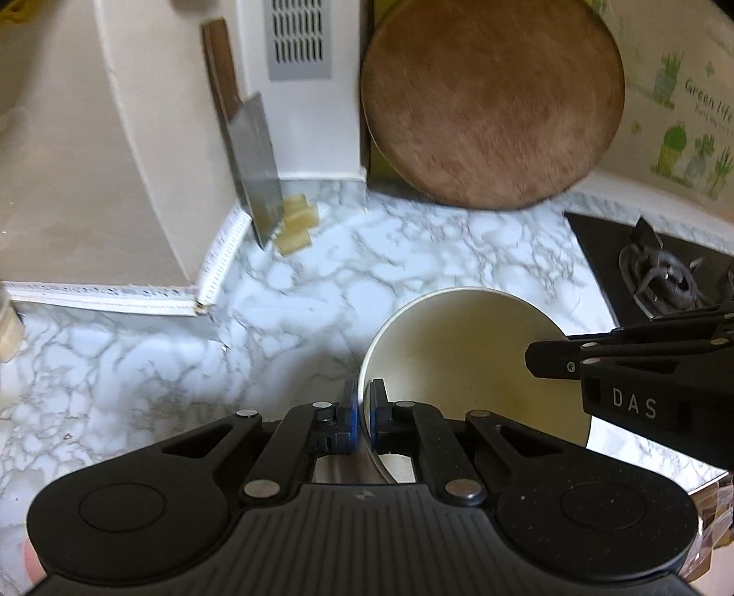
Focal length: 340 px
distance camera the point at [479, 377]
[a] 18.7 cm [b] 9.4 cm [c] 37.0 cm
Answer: a
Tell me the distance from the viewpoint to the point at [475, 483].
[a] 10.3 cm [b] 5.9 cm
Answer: b
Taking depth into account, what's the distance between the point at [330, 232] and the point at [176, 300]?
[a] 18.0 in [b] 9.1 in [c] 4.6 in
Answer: b
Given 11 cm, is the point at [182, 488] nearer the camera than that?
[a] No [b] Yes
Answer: b
